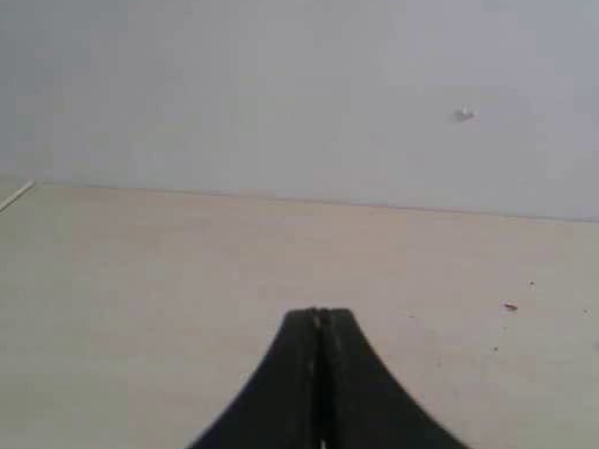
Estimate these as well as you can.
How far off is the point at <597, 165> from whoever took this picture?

62.3 cm, roughly.

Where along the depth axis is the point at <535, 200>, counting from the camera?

About 64.9 cm from the camera.

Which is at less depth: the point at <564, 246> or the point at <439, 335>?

The point at <439, 335>, by the look of it.

